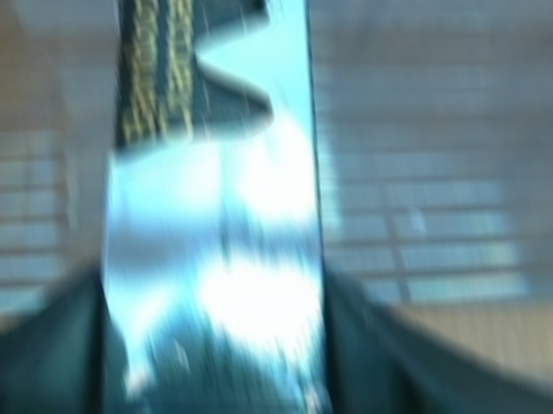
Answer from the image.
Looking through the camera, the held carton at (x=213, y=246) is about 13.1 cm away.
